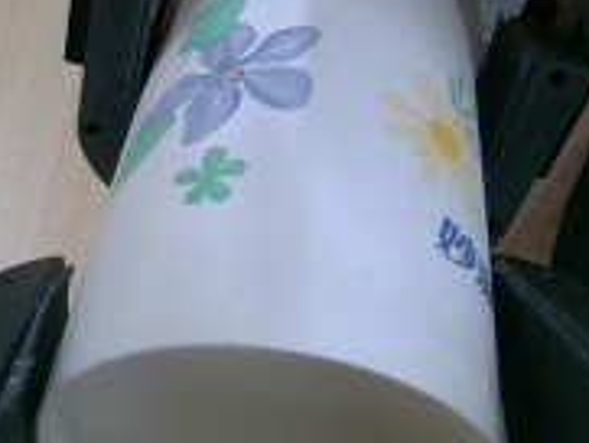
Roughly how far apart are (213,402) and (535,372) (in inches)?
1.41

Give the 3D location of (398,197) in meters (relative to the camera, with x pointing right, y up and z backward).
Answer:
(0.010, 0.002, -0.071)

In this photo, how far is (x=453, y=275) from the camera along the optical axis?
7.0cm

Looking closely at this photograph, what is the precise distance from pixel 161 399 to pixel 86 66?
0.065m

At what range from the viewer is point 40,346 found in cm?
7.4

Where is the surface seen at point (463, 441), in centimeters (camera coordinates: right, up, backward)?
(1.5, -2.0, -6.4)

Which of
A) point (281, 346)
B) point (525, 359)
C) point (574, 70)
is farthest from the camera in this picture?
point (574, 70)

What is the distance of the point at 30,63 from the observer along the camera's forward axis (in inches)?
7.25

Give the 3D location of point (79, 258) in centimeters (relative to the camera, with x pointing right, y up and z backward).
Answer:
(-5.2, -0.9, -16.6)

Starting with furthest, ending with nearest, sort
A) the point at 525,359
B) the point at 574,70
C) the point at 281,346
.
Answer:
the point at 574,70, the point at 525,359, the point at 281,346

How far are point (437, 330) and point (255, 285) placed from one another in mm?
17

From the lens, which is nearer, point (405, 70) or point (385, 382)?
point (385, 382)

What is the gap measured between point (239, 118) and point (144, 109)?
0.020 metres

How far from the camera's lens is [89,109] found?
4.44 inches

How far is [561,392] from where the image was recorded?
0.241 ft

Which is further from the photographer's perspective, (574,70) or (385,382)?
(574,70)

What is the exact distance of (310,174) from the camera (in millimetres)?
69

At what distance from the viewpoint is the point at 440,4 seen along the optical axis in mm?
98

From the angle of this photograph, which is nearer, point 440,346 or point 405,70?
point 440,346

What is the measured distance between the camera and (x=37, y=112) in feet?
0.586

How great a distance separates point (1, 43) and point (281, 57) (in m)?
0.132

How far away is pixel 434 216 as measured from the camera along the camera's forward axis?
7.3 cm

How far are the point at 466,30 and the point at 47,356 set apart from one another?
79 millimetres
